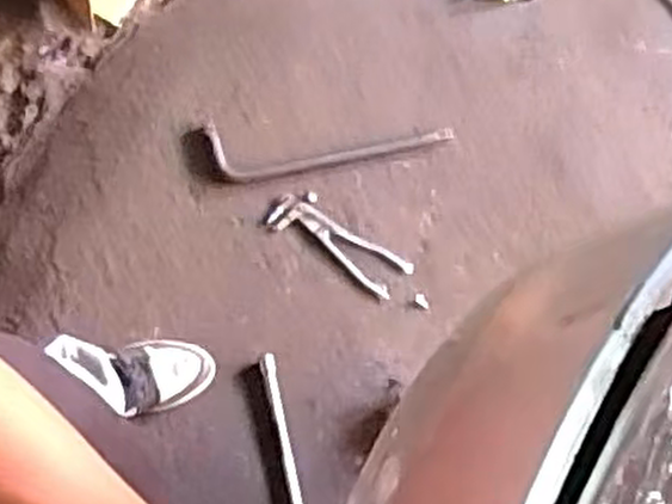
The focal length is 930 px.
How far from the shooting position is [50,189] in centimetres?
155.3

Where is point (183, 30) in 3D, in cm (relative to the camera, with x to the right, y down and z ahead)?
(-29.3, -42.5, 174.0)

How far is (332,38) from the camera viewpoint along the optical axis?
1.769 metres

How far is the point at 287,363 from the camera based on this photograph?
4.826 feet

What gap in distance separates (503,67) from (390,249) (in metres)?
0.464

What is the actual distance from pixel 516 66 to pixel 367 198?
437 mm

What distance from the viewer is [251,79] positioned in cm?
163.0

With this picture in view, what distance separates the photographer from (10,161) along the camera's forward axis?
1.574 meters

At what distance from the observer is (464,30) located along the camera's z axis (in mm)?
1804

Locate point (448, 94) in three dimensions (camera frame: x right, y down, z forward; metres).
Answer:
(0.211, -0.297, 1.753)

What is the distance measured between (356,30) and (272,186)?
0.408 m

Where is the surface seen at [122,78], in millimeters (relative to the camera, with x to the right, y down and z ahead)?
(-388, -315, 1644)

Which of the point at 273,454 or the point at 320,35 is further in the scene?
the point at 320,35

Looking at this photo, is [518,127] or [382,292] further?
[518,127]

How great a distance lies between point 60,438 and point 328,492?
109.6cm

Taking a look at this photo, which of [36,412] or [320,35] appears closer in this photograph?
[36,412]

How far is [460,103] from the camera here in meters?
1.749

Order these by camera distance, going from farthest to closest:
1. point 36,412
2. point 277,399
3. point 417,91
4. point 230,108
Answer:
1. point 417,91
2. point 230,108
3. point 277,399
4. point 36,412

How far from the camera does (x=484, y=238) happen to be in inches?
62.65

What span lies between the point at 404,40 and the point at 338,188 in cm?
37.5

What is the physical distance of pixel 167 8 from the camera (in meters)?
1.771

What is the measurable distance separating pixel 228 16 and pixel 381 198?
19.53 inches

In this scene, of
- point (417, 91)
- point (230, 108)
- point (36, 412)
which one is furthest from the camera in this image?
point (417, 91)
